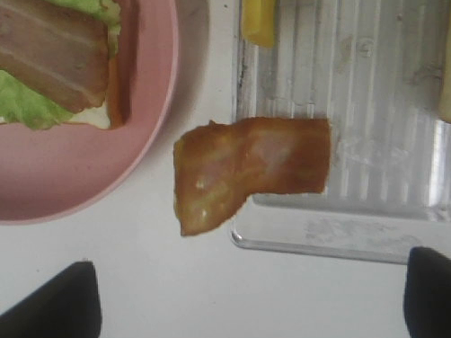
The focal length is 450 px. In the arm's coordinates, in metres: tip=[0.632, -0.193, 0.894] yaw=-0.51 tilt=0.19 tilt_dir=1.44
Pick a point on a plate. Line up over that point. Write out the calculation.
Plate: pixel (22, 174)
Going straight down, the gripper lands at: (256, 186)
Offset right in the picture ~ -0.137 m
Offset up in the picture ~ 0.001 m
Picture right, in the arm's axes = (cos(yaw), sin(yaw)) = (cos(-0.51), sin(-0.51)) = (0.873, -0.488)
Picture up, in the arm's axes = (-sin(yaw), cos(yaw)) = (0.488, 0.873)
Move = offset right * picture right + offset up * picture up = -0.137 * (0.873, -0.488) + 0.001 * (0.488, 0.873) = (-0.119, 0.068) m
Goal = tip + move = (0.632, -0.193) + (-0.119, 0.068) = (0.513, -0.125) m
Length of the move = sqrt((-0.119)**2 + 0.068**2) = 0.137 m
Lined up before the move (within 0.02 m)? 0.137 >= 0.02, so no
